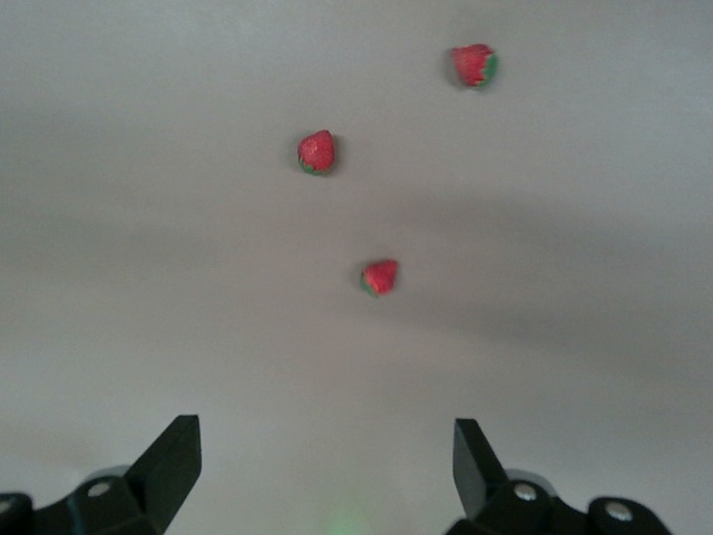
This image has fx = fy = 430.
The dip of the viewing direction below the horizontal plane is 68°.
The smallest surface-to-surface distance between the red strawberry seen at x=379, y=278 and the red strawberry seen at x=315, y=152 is 0.097 m.
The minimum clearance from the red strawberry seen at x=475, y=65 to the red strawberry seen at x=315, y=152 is 0.111 m.
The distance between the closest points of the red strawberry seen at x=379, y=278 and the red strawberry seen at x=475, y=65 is 0.163 m.
